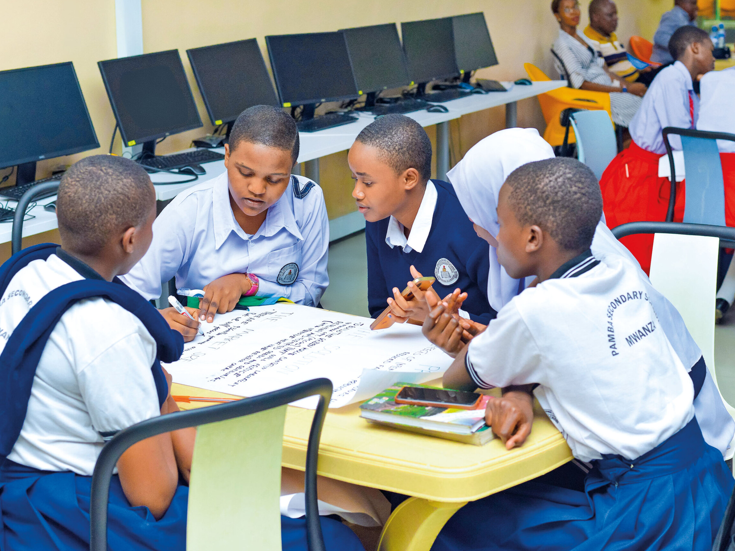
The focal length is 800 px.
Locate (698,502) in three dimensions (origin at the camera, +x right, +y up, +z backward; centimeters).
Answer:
(51, -35, -124)

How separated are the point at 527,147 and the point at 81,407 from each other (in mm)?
954

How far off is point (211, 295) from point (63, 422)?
747mm

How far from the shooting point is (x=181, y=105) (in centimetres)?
335

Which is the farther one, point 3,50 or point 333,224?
point 333,224

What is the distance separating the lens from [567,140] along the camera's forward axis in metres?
5.12

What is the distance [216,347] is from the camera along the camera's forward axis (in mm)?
1593

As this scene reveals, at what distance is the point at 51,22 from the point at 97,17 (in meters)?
0.24

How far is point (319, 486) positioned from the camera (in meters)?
1.29

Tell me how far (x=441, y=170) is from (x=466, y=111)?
25.6 inches

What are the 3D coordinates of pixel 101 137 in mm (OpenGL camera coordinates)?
(-1089, 564, -3263)

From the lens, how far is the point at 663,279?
1.91 meters

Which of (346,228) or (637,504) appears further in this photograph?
(346,228)

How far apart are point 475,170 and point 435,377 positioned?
44cm

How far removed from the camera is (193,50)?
3.44m

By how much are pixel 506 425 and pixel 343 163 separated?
3.76 meters

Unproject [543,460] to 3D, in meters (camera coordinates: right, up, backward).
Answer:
(0.26, -0.27, -1.17)

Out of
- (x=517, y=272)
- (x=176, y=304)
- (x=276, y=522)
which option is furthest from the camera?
(x=176, y=304)

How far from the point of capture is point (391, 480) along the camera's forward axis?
3.66ft

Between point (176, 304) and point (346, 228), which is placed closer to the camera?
point (176, 304)

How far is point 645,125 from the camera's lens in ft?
12.5

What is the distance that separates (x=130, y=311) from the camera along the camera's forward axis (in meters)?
1.09

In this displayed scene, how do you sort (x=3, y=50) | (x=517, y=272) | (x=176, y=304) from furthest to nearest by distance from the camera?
1. (x=3, y=50)
2. (x=176, y=304)
3. (x=517, y=272)
